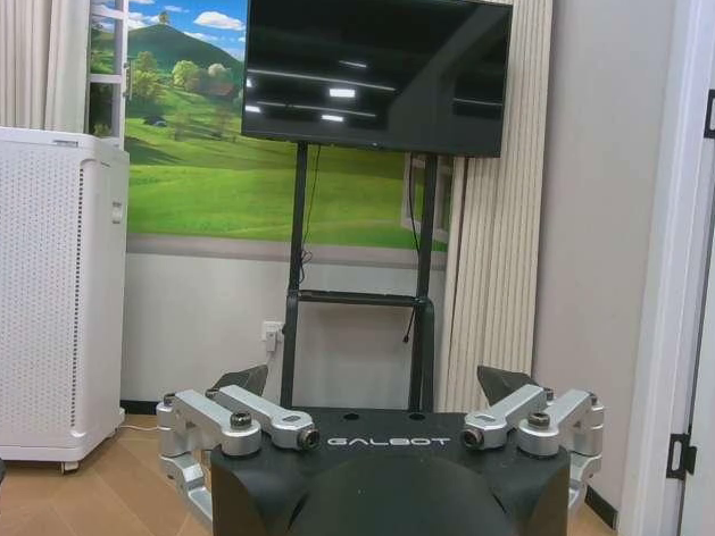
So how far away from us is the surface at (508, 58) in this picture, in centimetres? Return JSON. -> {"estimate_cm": 165}
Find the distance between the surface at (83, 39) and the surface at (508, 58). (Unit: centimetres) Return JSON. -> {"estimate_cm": 161}
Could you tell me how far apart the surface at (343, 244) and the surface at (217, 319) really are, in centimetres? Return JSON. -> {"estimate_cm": 62}
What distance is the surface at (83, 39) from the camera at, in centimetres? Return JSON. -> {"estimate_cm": 168}
